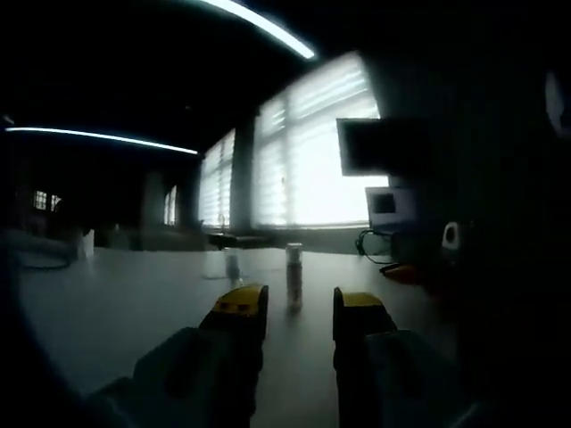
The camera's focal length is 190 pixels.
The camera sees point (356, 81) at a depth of 1.5 m.
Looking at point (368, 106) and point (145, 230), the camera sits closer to point (145, 230).
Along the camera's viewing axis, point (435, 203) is 1.0 m out.
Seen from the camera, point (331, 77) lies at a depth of 1.7 m.
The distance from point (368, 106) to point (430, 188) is 0.9 m.
